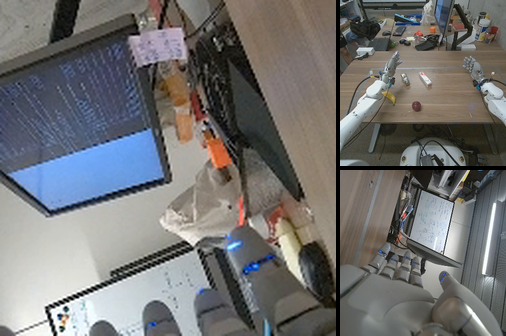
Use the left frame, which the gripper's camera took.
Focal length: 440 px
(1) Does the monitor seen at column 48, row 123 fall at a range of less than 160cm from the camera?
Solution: yes
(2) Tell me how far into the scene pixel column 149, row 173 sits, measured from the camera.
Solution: 111.3cm
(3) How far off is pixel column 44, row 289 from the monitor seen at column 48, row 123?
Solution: 175.7cm
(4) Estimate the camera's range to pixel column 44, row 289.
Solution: 234.1cm
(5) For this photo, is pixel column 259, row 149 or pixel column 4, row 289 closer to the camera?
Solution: pixel column 259, row 149
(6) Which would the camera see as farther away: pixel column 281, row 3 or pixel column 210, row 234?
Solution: pixel column 210, row 234
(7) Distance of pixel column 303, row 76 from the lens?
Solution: 41.6cm
